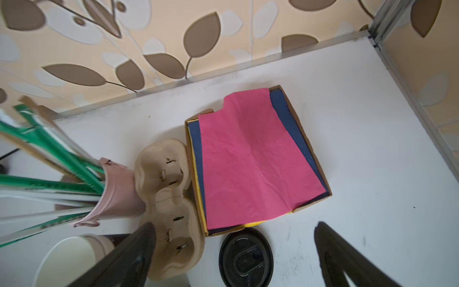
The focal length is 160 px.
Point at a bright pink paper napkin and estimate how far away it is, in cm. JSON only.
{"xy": [248, 162], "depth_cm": 27.8}
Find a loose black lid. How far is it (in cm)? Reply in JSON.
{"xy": [245, 258], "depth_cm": 25.8}
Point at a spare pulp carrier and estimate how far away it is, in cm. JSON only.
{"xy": [166, 199], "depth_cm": 28.3}
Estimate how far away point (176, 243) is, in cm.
28.8
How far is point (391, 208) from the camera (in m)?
0.27
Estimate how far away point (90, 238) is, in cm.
22.3
